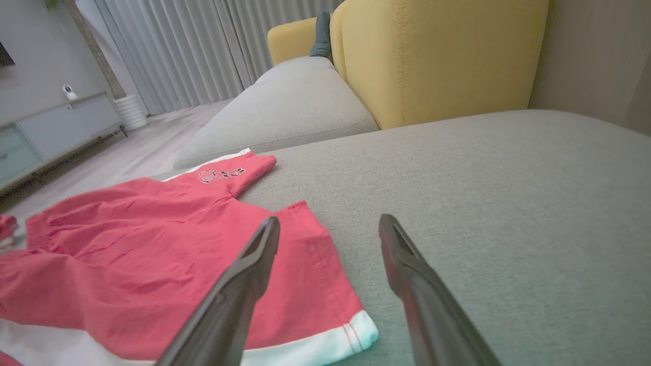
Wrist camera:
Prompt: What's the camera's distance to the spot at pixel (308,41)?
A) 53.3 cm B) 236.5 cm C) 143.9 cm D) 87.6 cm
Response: B) 236.5 cm

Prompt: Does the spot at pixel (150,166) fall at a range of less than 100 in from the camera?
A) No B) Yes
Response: B) Yes

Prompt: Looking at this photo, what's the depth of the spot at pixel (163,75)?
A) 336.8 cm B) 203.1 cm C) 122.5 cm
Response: A) 336.8 cm

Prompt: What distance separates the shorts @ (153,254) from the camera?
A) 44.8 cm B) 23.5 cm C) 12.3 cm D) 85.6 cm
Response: B) 23.5 cm

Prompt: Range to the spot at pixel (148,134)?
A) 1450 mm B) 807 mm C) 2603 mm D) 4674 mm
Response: C) 2603 mm

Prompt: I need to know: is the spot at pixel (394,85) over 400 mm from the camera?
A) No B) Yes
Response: B) Yes

